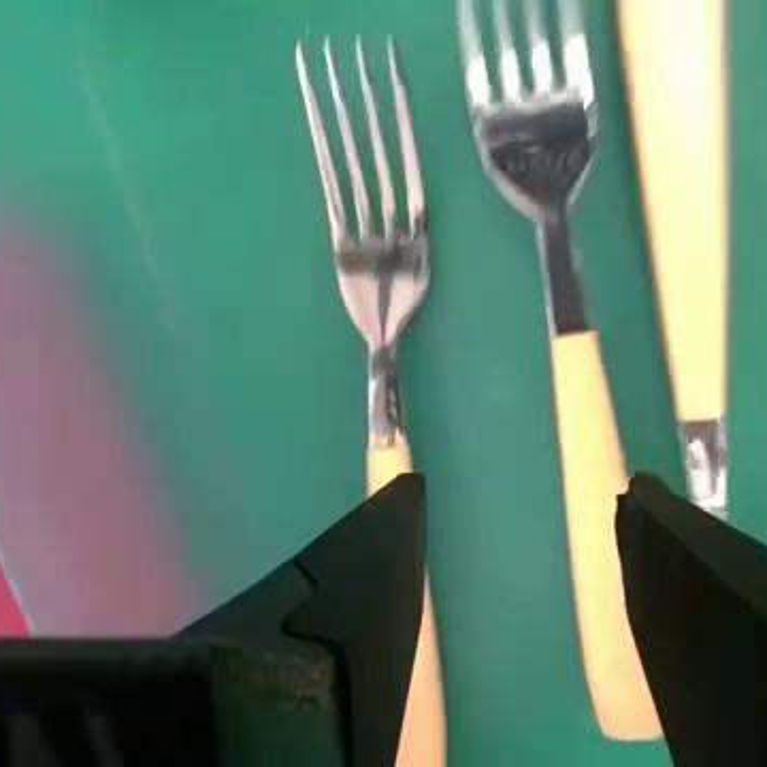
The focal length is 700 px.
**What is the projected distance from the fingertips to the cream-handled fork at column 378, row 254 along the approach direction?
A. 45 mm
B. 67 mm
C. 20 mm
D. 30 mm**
B.

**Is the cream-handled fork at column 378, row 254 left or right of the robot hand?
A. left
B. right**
A.

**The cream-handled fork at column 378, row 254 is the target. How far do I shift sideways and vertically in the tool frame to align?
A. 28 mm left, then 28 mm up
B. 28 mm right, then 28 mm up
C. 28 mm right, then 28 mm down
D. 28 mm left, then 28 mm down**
A.

